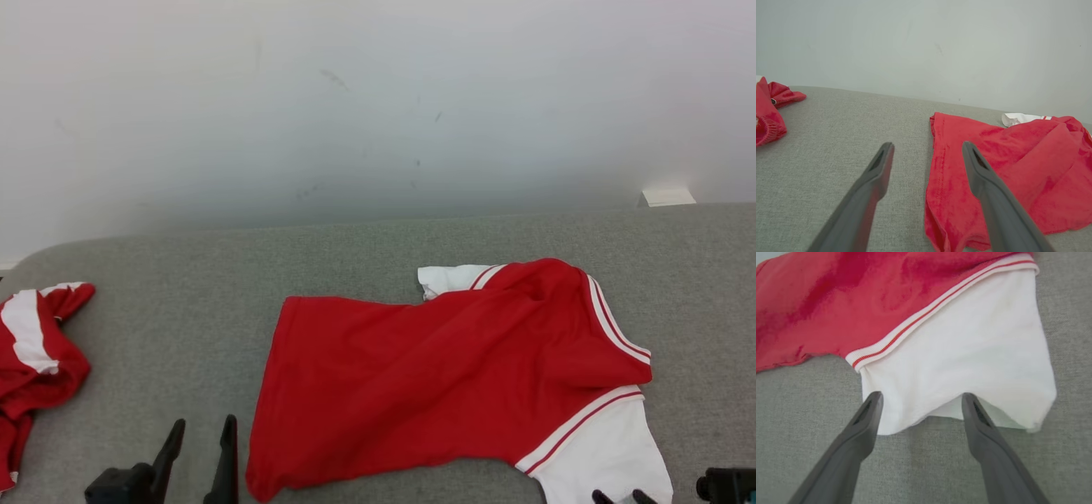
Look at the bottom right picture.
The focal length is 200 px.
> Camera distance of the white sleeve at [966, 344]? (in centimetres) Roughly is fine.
It's roughly 13 centimetres from the lens.
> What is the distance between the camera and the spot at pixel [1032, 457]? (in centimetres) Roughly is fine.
11 centimetres or so.
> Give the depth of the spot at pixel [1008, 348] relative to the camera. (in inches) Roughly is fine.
5 inches from the camera.
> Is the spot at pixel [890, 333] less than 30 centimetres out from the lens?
Yes.
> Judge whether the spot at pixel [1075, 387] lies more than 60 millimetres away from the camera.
Yes.
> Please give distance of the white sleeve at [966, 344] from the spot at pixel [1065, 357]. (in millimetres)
59 millimetres
